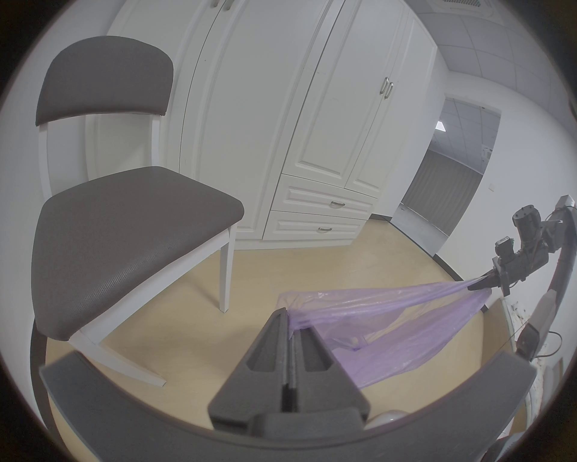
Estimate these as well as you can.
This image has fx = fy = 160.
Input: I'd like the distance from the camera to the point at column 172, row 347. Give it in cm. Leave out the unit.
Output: 34.8
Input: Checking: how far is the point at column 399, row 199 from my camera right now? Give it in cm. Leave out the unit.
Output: 218.8
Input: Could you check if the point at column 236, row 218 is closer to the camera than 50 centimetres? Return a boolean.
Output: True
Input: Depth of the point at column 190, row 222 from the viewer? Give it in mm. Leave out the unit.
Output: 219
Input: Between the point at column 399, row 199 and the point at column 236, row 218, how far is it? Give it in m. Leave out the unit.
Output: 2.742
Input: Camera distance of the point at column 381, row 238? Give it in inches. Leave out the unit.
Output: 64.0
